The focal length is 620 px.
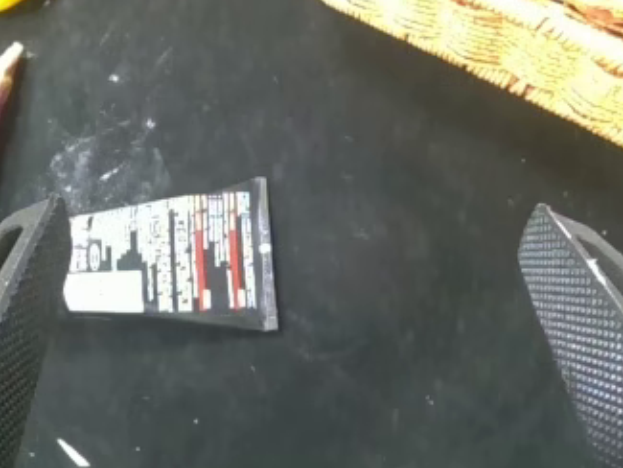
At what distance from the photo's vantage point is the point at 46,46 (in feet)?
1.196

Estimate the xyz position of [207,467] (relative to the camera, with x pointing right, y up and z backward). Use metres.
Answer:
(-0.050, -0.111, -0.291)

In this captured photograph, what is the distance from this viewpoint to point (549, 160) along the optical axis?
0.956 ft

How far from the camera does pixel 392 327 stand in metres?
0.289

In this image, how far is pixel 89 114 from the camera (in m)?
0.348

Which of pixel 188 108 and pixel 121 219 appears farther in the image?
pixel 188 108

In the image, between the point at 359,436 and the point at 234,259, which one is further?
the point at 234,259

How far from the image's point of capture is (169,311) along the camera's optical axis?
288mm

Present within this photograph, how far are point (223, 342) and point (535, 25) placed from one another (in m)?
0.191

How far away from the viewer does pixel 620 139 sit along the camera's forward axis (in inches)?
11.10

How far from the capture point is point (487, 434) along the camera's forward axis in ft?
0.888

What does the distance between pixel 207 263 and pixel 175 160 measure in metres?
0.068

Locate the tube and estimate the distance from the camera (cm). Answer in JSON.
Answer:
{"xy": [173, 259], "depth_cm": 29.3}

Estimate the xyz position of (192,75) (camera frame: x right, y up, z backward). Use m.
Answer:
(-0.066, 0.087, -0.340)

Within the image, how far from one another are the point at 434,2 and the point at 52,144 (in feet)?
0.721

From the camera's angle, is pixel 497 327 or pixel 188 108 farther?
pixel 188 108

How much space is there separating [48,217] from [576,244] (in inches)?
3.82

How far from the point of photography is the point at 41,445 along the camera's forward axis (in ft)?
1.019
